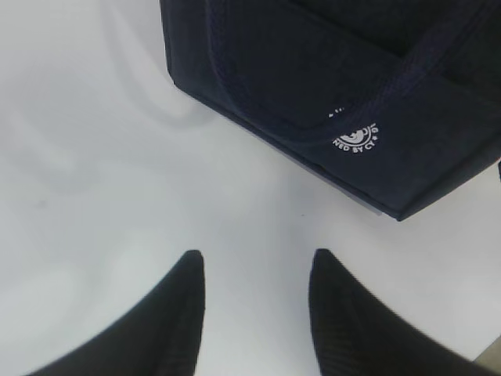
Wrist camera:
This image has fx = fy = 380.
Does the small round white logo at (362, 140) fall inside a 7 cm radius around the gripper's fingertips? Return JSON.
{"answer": false}
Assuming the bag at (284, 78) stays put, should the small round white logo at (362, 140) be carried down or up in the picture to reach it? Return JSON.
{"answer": "up"}
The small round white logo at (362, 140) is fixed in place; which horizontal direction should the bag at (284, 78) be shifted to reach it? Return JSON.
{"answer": "right"}
